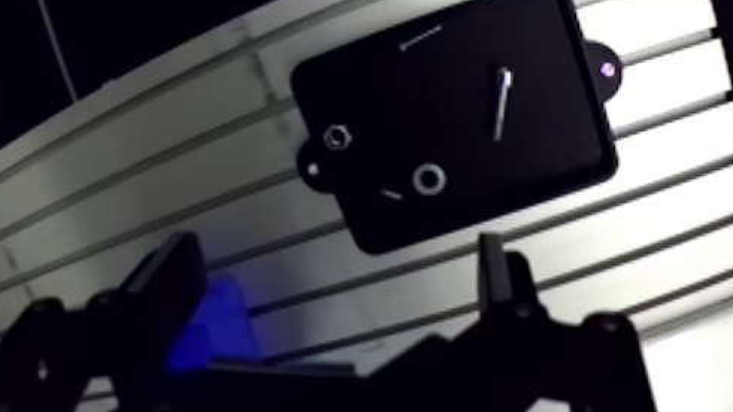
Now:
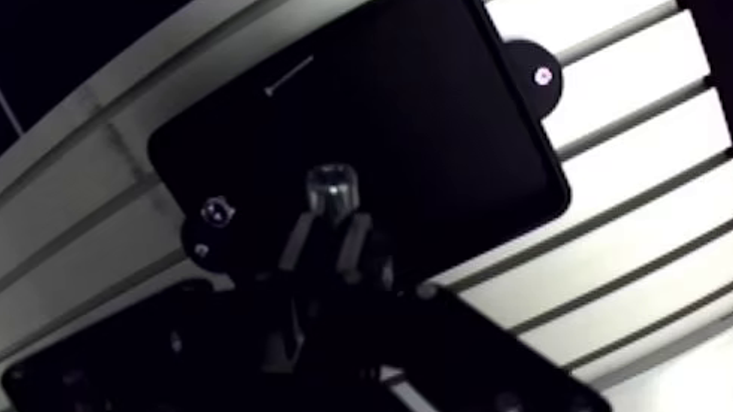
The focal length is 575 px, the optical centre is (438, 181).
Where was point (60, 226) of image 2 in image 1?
[183, 135]
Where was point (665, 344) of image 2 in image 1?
[674, 315]
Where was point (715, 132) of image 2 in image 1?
[730, 137]
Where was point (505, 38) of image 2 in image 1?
[585, 37]
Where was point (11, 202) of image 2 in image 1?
[139, 108]
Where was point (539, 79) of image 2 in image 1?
[605, 71]
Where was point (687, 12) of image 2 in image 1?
[719, 40]
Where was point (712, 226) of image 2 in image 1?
[722, 215]
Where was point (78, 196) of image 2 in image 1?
[208, 110]
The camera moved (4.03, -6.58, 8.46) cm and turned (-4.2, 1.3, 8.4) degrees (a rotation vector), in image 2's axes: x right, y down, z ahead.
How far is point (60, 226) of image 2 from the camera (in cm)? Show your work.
Match in image 1: (183, 135)
Lens distortion: too large to triangulate
Depth ≈ 32.4 cm
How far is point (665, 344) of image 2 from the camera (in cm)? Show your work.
Match in image 1: (674, 315)
Lens distortion: too large to triangulate
Depth ≈ 37.8 cm
